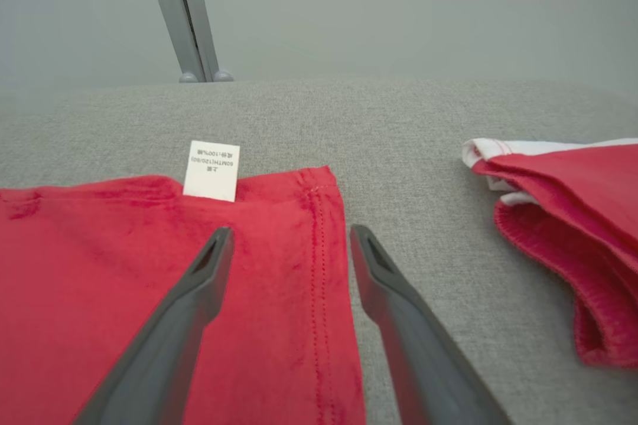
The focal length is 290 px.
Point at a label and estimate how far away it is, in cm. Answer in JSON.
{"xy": [213, 157], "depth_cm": 15.5}
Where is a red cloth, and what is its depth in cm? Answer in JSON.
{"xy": [42, 266], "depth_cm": 14.4}
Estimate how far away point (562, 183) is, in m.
0.119
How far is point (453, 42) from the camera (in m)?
0.494
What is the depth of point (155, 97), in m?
0.270
